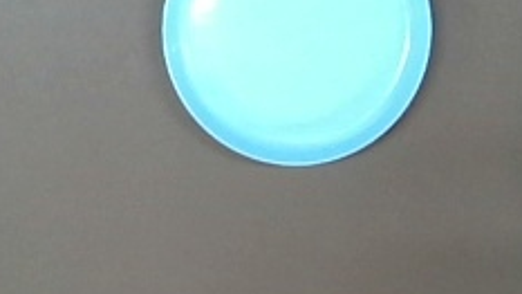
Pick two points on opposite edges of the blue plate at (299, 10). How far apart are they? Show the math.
Actual span ≈ 18.5 cm
Edges: (164, 29), (431, 29)
Apparent span = 431 - 164 = 267 px
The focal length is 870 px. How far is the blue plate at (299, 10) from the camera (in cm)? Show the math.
Depth = focal length * actual span / apparent span = 870 * 18.5 / 267 = 60.3 cm
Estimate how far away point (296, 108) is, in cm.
62.2
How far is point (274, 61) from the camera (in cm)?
61.6
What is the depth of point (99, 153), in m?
0.64
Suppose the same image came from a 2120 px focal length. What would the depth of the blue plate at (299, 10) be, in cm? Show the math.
Depth = focal length * actual span / apparent span = 2120 * 18.5 / 267 = 146.9 cm
